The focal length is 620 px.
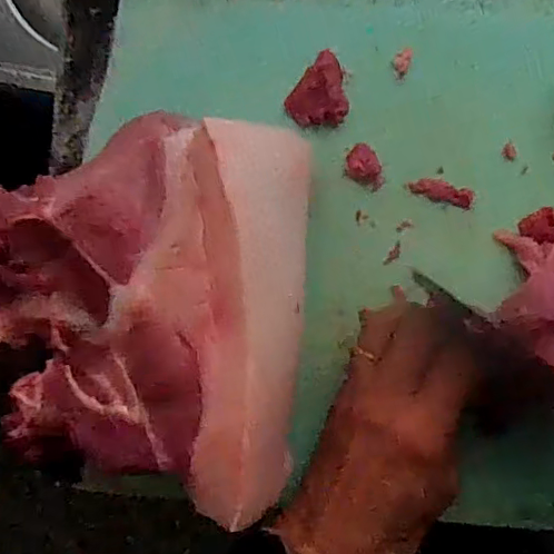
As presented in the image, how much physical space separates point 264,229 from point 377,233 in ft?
0.34

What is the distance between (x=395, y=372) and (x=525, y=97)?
0.572 feet

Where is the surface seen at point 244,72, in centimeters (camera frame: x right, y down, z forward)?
(-2.0, -12.2, 36.9)

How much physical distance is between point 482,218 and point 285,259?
0.425 ft

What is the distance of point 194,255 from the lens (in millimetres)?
274

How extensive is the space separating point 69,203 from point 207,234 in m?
0.06

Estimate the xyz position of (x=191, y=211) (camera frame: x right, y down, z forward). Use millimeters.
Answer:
(-38, -29, 276)

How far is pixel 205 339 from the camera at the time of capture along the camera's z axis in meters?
0.27

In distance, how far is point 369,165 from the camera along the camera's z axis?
1.145 ft

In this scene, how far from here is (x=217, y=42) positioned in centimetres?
36.6

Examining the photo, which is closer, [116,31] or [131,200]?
[131,200]

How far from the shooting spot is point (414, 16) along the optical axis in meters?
0.35

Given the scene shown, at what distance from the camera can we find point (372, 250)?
0.36m

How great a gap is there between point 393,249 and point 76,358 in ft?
0.59

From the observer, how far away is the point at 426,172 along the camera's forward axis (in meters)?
0.35

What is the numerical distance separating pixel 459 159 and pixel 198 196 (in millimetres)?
161

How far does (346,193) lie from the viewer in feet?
1.17

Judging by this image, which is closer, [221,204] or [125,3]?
[221,204]

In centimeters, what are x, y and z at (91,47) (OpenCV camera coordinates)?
(-10.9, -13.5, 36.2)

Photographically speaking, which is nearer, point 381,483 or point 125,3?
point 381,483

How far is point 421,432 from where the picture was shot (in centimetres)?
28.4
